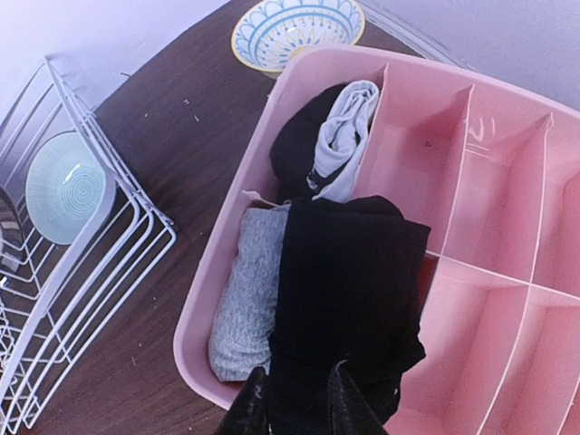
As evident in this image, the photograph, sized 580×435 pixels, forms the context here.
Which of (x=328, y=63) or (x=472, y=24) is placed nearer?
(x=328, y=63)

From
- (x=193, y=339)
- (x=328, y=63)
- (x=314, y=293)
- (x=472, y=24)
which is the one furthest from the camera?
(x=472, y=24)

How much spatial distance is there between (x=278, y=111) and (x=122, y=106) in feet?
0.919

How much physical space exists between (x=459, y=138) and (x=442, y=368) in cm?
16.6

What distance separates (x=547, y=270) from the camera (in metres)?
0.186

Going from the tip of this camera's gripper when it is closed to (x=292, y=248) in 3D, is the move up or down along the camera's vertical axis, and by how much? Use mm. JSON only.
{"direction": "up", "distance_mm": 39}

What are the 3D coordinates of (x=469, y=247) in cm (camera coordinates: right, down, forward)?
(13.5, 2.5, 21.0)

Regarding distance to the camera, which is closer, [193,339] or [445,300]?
[193,339]

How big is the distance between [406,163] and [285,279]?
152mm

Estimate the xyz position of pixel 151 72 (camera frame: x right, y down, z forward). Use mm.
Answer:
(-191, -193, 353)

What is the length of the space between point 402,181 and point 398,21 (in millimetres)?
256

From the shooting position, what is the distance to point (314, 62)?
197 mm

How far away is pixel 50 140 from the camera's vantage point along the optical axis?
0.235 meters

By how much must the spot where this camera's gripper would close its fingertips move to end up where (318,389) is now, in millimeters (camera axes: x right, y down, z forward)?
(10, 25, 33)

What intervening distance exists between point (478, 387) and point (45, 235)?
1.253 feet

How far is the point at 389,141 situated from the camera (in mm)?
243

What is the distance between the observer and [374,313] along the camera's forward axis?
128 millimetres

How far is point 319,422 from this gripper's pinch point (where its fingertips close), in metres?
0.051

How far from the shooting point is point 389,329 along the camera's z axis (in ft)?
0.420

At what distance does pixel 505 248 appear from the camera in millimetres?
191

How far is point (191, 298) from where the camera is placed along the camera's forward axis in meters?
0.163

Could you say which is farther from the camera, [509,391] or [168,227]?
[168,227]

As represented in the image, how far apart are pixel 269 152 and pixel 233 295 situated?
0.296ft

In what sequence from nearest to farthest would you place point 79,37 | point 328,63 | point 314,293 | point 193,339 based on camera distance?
point 314,293, point 193,339, point 328,63, point 79,37

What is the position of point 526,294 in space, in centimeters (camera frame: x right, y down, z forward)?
(13.1, 4.4, 13.5)

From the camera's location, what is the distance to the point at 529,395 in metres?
0.154

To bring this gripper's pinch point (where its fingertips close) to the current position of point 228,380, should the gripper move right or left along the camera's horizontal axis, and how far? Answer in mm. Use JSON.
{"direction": "left", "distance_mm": 40}
